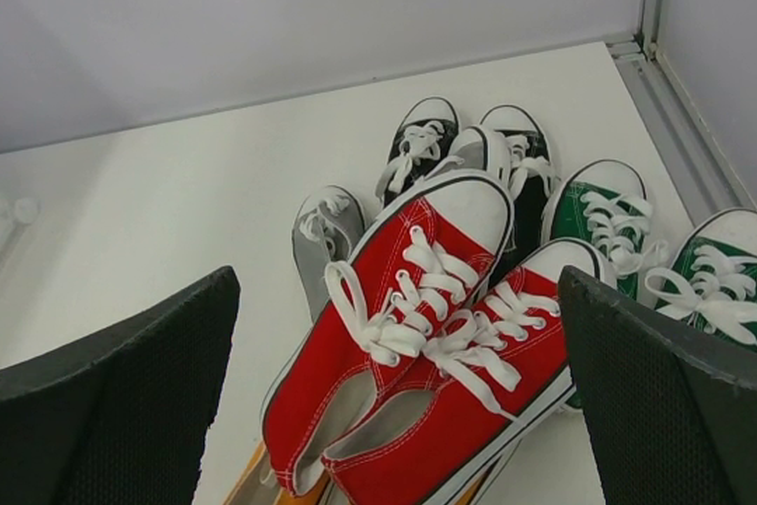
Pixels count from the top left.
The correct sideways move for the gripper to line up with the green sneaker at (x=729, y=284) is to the right.
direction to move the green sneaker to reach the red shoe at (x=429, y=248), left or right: left
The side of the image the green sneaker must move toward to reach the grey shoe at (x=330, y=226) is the left.
